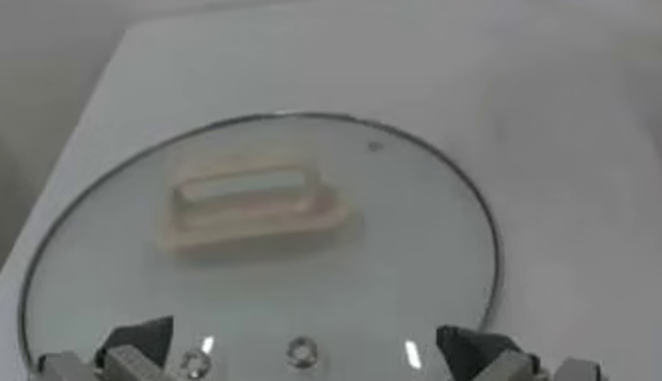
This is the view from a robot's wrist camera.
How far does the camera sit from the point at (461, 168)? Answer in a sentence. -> Seen from the camera, the point at (461, 168) lies at a depth of 446 mm.
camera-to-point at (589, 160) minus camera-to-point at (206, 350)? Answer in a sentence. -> The offset in depth of the point at (589, 160) relative to the point at (206, 350) is 104 mm.
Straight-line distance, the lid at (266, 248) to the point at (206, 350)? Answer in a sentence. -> The lid at (266, 248) and the point at (206, 350) are 78 mm apart.
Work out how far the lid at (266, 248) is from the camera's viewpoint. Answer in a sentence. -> The depth of the lid at (266, 248) is 392 mm.
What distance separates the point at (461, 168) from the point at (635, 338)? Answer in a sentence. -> A string stretched from the point at (461, 168) to the point at (635, 338) would measure 155 mm.
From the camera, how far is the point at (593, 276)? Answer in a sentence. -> In camera coordinates, the point at (593, 276) has a depth of 366 mm.
